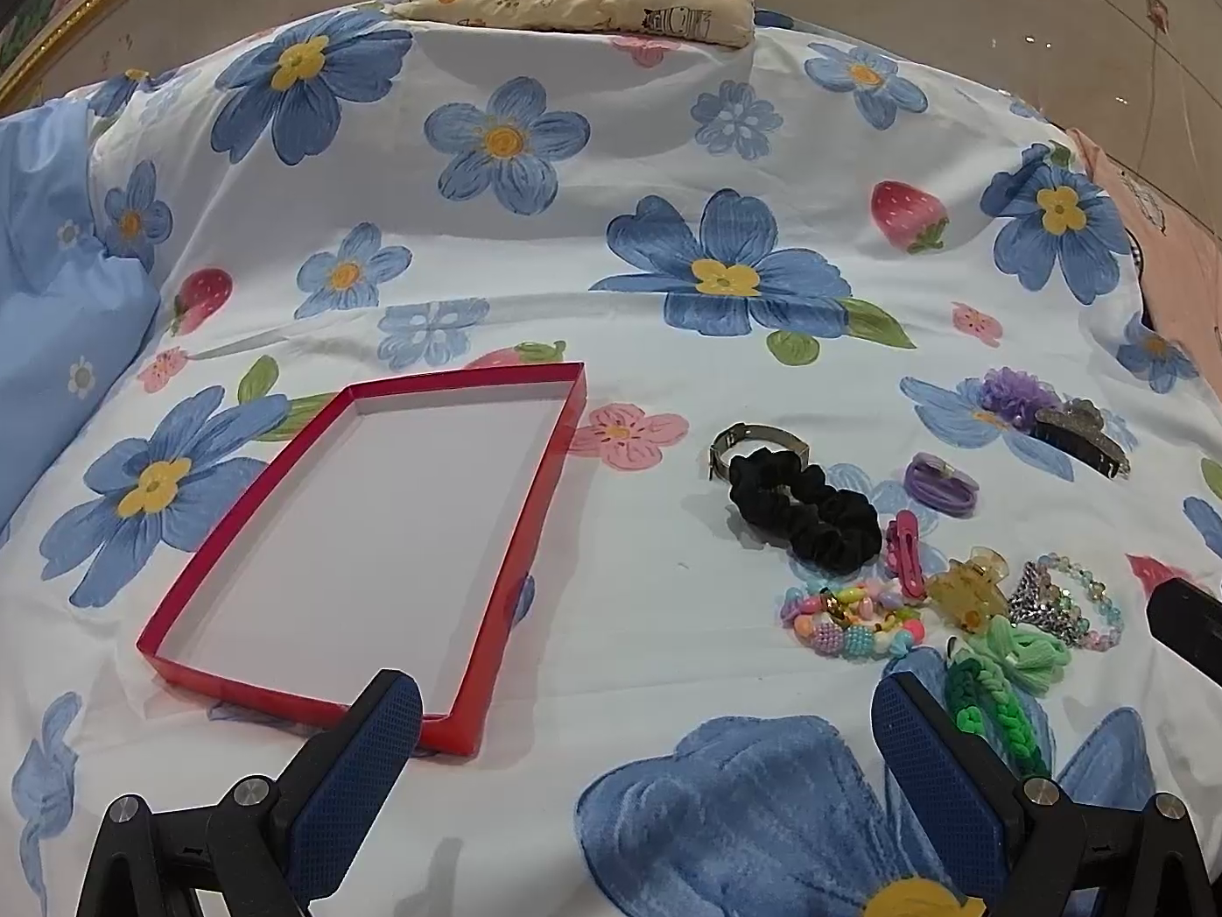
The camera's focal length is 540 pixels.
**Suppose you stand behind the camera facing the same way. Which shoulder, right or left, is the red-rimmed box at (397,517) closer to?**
Left

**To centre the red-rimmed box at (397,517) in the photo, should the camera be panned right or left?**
Left

